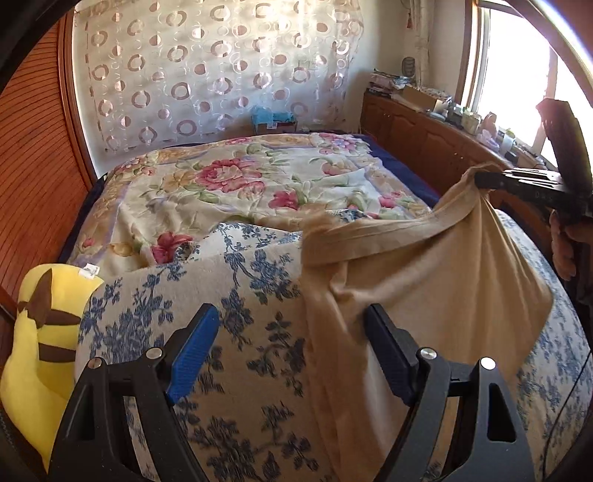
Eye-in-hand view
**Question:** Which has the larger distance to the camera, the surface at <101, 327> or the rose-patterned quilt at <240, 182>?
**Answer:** rose-patterned quilt at <240, 182>

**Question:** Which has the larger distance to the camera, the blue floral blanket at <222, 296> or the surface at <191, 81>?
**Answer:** surface at <191, 81>

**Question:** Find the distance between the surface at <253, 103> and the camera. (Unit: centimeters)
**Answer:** 149.1

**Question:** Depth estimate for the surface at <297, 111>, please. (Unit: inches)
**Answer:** 64.1

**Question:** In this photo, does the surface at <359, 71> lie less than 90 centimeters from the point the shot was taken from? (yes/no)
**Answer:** No

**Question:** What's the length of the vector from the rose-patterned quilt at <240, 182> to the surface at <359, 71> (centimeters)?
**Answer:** 166.8

